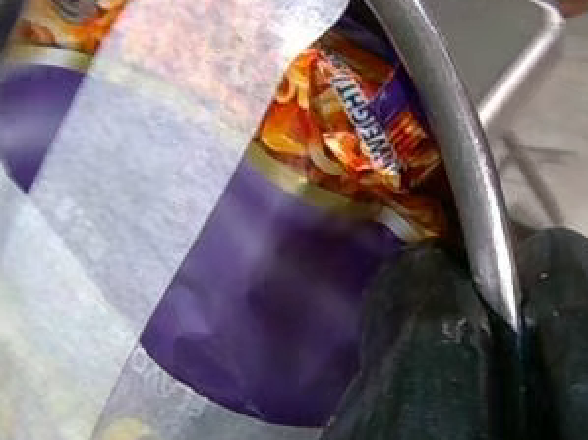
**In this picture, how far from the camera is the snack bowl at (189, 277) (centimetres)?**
Approximately 11.4 centimetres.

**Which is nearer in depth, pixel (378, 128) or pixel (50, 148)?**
Pixel (378, 128) is closer to the camera.

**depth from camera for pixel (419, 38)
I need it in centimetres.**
Pixel (419, 38) sits about 9.1 centimetres away.

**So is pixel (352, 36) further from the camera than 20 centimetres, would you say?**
No.

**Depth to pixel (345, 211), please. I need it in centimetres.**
It's roughly 10.3 centimetres from the lens.

